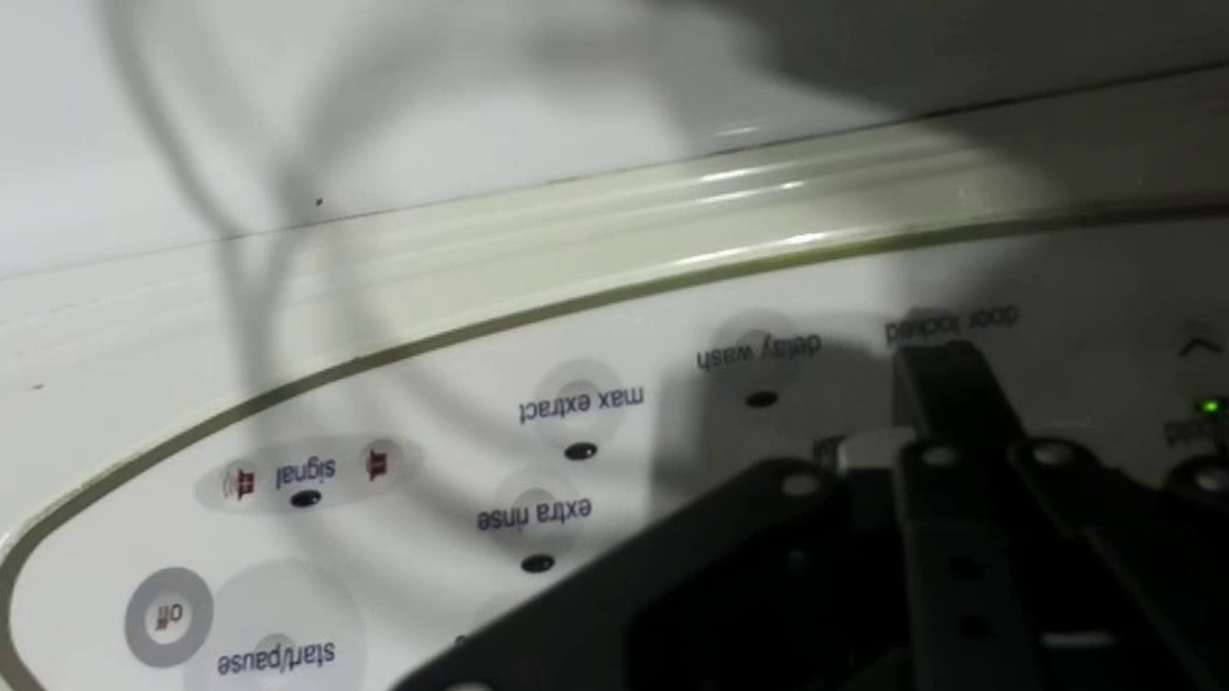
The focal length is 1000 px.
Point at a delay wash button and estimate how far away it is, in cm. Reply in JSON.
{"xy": [168, 616], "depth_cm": 19.3}
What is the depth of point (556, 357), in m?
0.196
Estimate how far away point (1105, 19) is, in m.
0.184
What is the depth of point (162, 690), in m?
0.190
